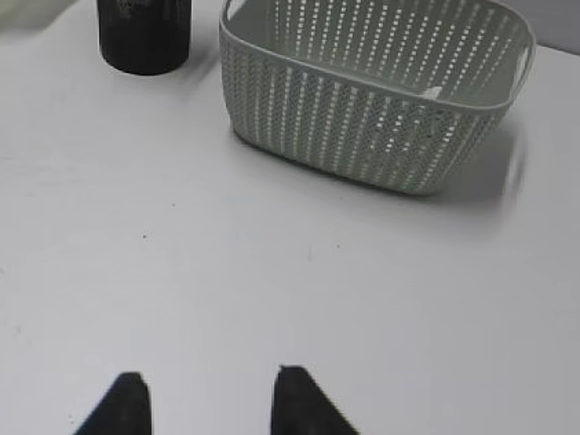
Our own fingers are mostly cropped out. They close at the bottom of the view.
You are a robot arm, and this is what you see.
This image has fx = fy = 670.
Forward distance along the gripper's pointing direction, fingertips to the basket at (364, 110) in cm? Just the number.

33.5

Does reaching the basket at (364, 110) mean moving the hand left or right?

right

